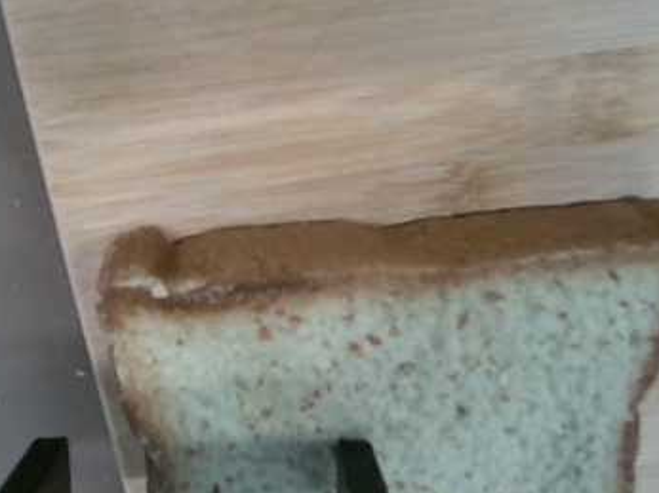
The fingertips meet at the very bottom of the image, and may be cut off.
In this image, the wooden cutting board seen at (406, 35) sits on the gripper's right.
